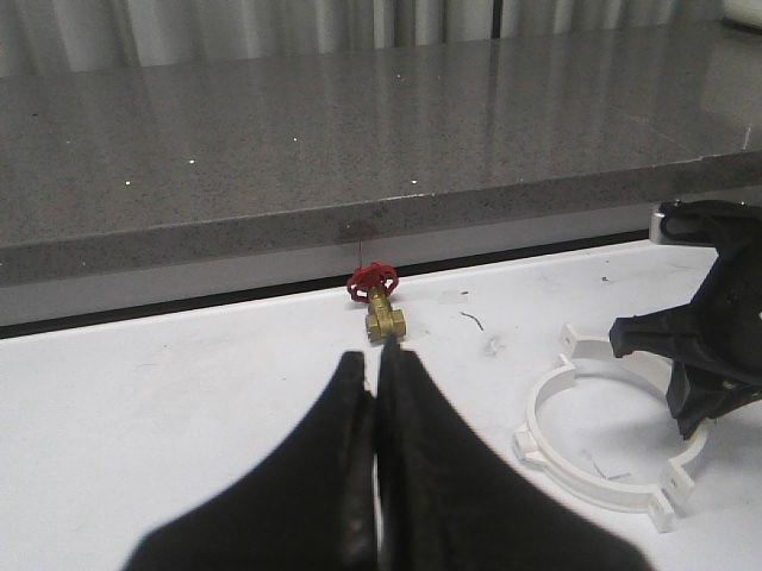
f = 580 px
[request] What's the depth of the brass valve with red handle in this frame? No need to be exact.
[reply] The depth is 56 centimeters.
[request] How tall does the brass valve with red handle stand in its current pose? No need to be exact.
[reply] I'd say 4 centimeters.
